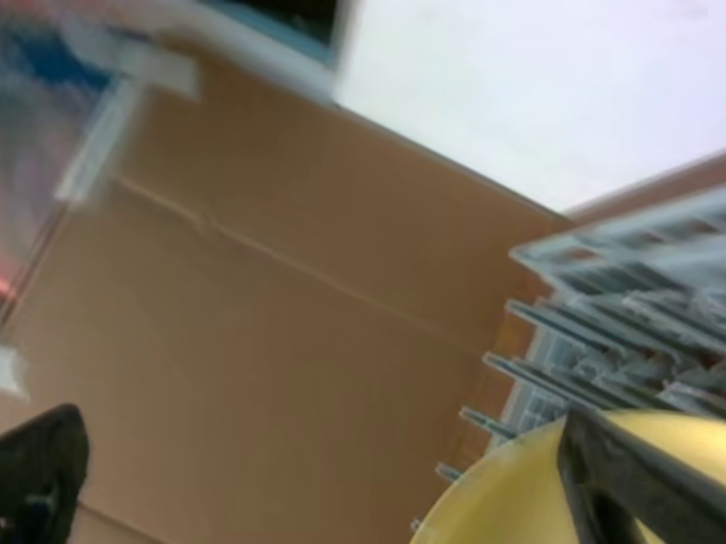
**Question:** For this image, determine the depth of point (684, 133). Tell me briefly.
**Answer:** Maybe 44.8 centimetres.

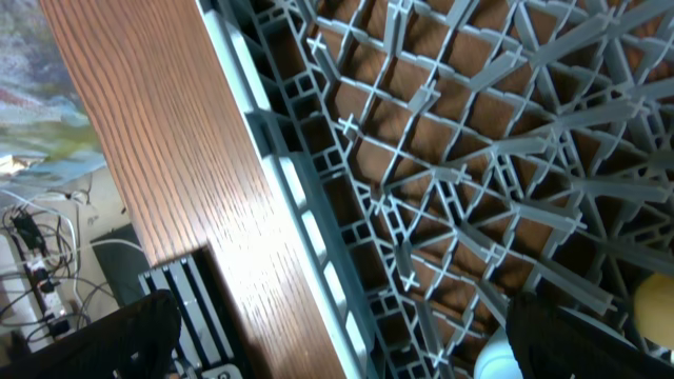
**Question:** For this image, determine the depth of point (377, 196). Tell me briefly.
**Answer:** Maybe 29.3 centimetres.

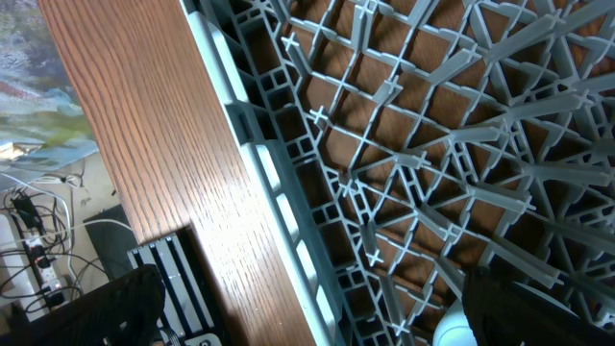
**Question:** For this image, determine the depth of point (528, 328). Tell me briefly.
**Answer:** Maybe 6.6 centimetres.

